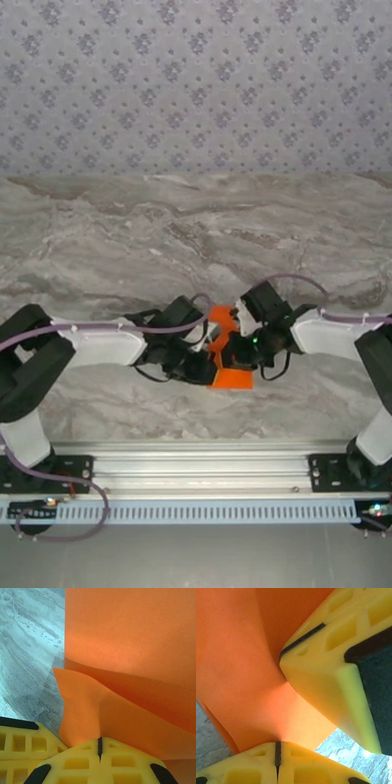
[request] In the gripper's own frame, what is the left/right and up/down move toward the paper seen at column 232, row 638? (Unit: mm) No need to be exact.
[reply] left: 15 millimeters / up: 50 millimeters
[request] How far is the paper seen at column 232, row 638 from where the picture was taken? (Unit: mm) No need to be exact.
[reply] approximately 72 millimeters
